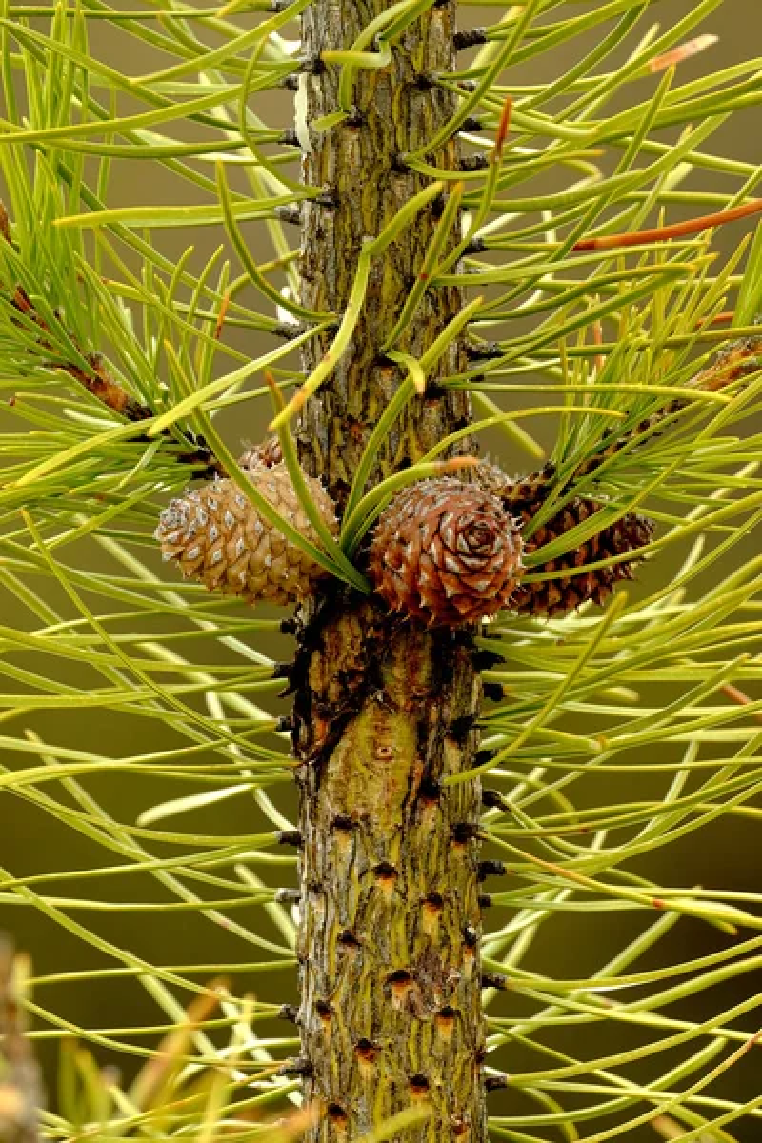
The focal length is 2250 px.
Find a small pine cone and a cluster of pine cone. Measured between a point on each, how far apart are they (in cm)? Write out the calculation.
Small pine cone: at (244, 538), depth ≈ 51.8 cm
Cluster of pine cone: at (408, 543), depth ≈ 50.6 cm
Difference across the image ≈ 3.8 cm
Depth difference = 51.8 - 50.6 = 1.2 cm
Distance = √(difference across the image² + depth difference²) = √(3.8² + 1.2²) = 4.0 cm
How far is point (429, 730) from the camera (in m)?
0.54
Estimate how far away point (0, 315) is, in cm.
52.8
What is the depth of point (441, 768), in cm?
53.8
